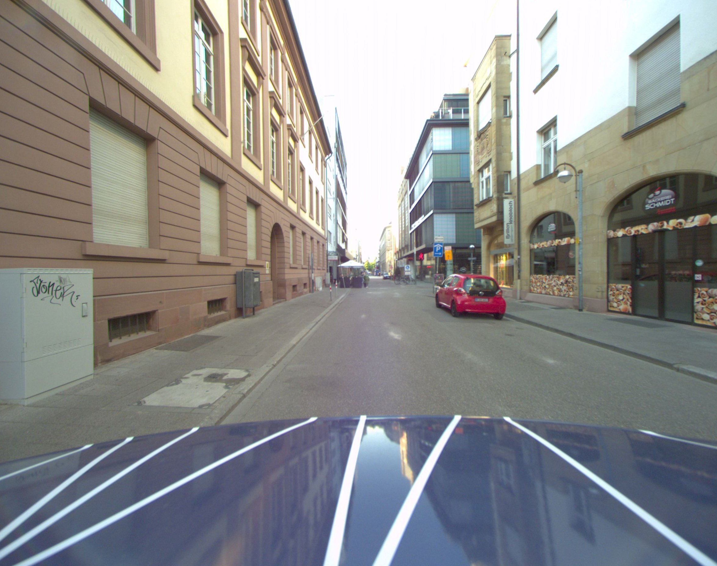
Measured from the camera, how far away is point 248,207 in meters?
10.2

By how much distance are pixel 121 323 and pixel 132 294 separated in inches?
21.6

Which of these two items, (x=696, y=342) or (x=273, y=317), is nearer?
(x=696, y=342)

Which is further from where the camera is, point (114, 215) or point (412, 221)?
point (412, 221)

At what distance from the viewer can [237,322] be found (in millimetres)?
8697

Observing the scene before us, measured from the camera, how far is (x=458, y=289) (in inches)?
357

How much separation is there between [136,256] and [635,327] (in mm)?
11489

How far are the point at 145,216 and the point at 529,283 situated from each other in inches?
545

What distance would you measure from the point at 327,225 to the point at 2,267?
25.4 metres

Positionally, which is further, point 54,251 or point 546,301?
point 546,301

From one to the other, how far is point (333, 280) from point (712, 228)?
30.0m

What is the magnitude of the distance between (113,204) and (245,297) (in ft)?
13.8

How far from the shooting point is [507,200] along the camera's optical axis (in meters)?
13.5

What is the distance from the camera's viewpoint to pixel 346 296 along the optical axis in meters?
19.4

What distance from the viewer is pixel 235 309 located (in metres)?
8.63

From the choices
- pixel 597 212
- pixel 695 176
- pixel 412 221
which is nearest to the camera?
pixel 695 176

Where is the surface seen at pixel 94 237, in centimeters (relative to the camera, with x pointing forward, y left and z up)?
(451, 420, 73)

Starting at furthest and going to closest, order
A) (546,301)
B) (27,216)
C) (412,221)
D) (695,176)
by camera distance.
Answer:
(412,221), (546,301), (695,176), (27,216)

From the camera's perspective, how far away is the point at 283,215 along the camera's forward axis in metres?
13.8

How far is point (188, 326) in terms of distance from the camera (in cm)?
640

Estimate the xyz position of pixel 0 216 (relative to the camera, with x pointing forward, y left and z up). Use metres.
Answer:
(3.21, 4.03, 0.76)

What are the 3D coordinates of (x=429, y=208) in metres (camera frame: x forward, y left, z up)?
(30.95, -7.94, 8.38)

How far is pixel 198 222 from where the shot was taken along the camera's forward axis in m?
7.26
